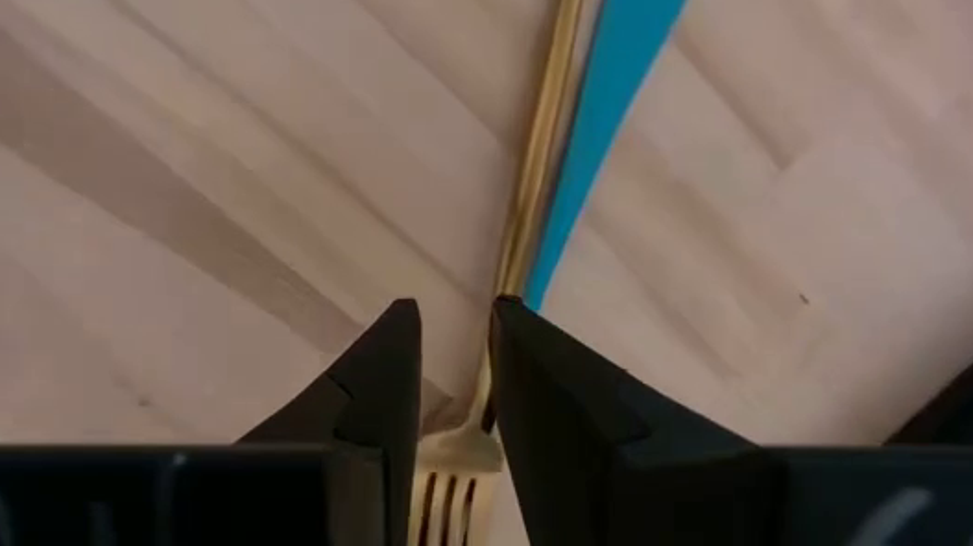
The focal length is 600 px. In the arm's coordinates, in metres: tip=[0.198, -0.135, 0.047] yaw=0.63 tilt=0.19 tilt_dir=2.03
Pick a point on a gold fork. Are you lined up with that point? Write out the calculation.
Gold fork: pixel (551, 122)
Spot straight below the gripper: (435, 247)
Offset right in the picture ≈ 0.030 m
Offset up in the picture ≈ 0.035 m
Picture right, in the arm's axes = (cos(yaw), sin(yaw)) = (cos(0.63), sin(0.63)) = (0.808, 0.589)
Picture up, in the arm's axes = (-sin(yaw), cos(yaw)) = (-0.589, 0.808)
Move = offset right × picture right + offset up × picture up = 0.030 × (0.808, 0.589) + 0.035 × (-0.589, 0.808) = (0.004, 0.046) m
Target = tip + move = (0.198, -0.135) + (0.004, 0.046) = (0.202, -0.089) m
Length of the move = √(0.004² + 0.046²) = 0.046 m
Lined up (within 0.02 m)? 0.046 ≥ 0.02, so no
